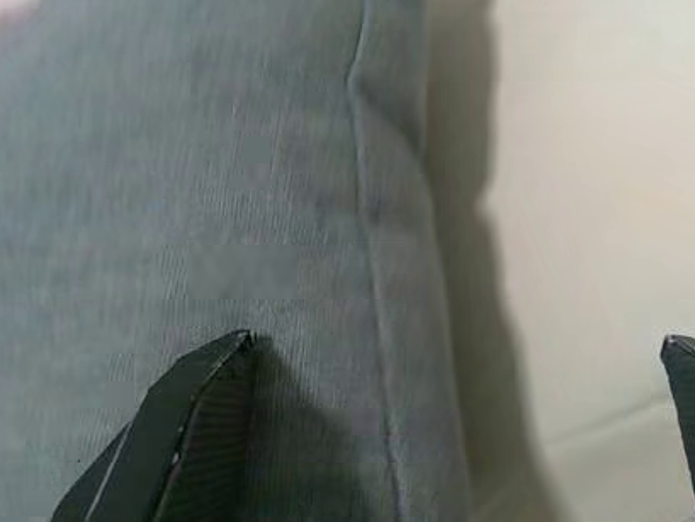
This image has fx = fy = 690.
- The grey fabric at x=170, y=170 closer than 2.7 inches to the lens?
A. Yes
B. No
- B
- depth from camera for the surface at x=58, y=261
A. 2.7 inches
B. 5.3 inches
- B
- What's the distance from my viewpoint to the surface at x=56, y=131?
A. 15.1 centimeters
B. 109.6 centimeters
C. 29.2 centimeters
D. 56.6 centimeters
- A
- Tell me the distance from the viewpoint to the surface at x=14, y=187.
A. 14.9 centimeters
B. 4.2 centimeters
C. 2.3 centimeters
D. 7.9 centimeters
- A
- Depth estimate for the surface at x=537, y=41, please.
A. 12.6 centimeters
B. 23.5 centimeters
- B
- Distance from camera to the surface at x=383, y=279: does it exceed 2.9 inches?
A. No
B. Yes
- B
